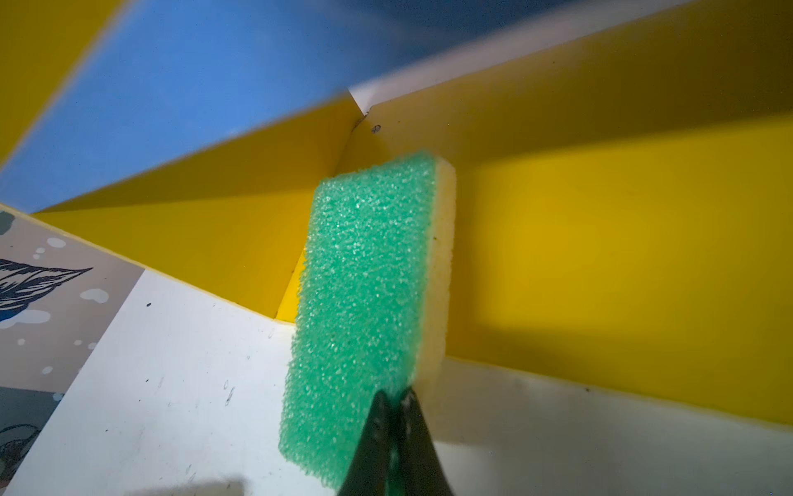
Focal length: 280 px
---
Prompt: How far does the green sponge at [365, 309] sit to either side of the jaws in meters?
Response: left by 0.011m

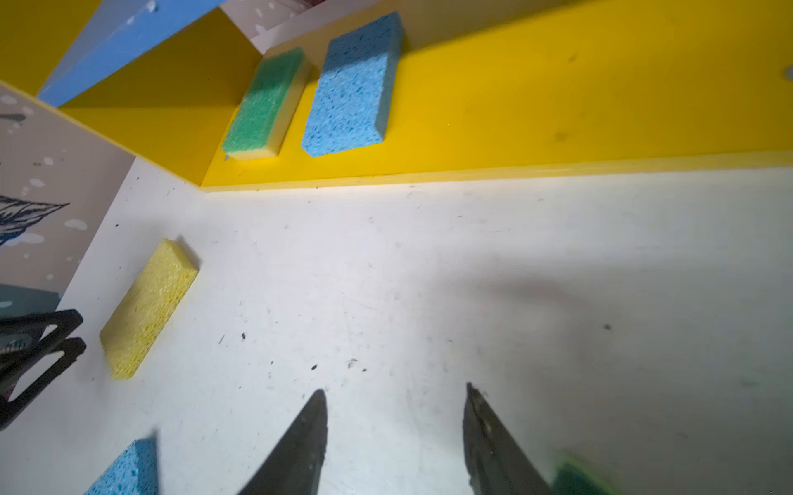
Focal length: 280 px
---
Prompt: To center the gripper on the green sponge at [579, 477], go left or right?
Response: right

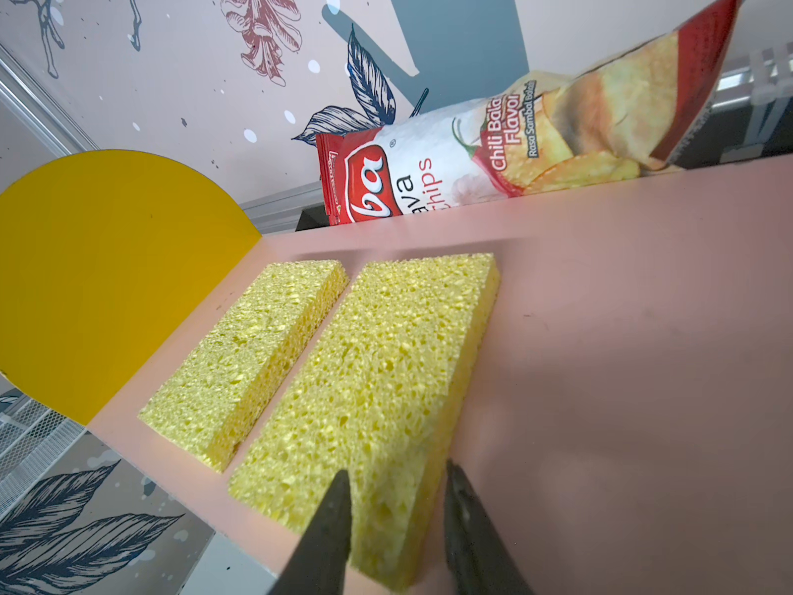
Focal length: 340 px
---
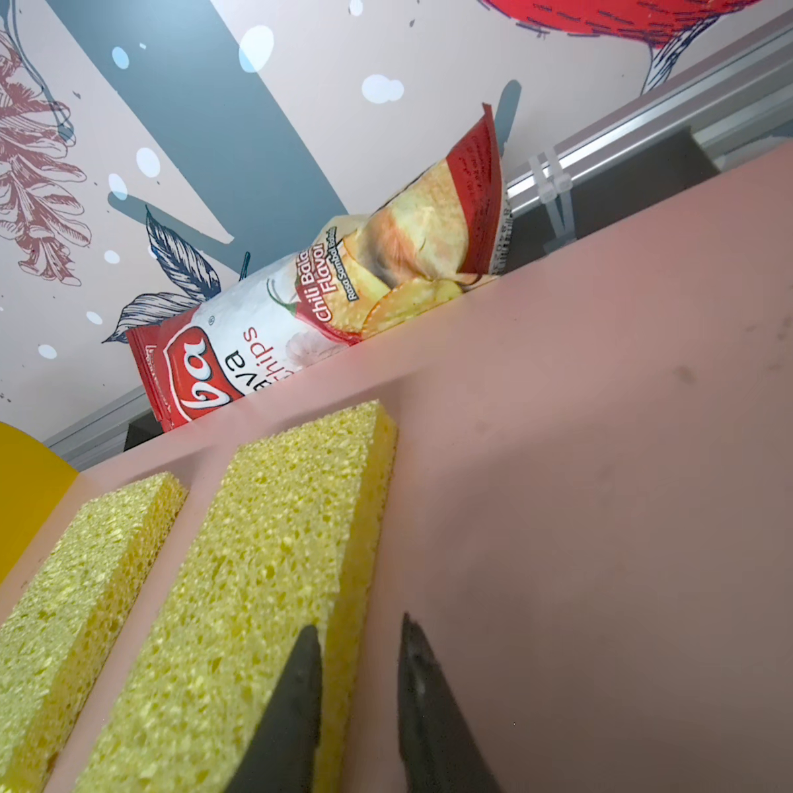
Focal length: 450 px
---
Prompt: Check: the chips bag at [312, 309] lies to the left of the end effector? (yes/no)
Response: yes

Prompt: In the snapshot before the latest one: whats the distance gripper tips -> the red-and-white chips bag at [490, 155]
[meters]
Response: approx. 0.162m

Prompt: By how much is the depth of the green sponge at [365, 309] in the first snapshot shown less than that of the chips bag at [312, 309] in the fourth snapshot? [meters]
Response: 0.116m

